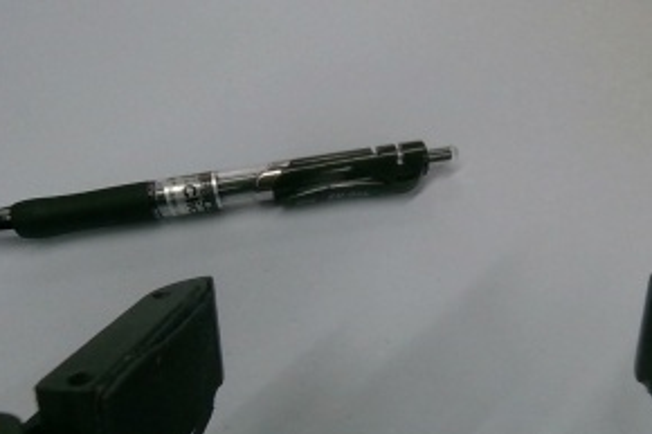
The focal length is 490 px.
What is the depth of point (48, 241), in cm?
14.8
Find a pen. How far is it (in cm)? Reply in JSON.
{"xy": [383, 169], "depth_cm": 15.5}
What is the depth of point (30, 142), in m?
0.167
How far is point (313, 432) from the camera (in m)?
0.125
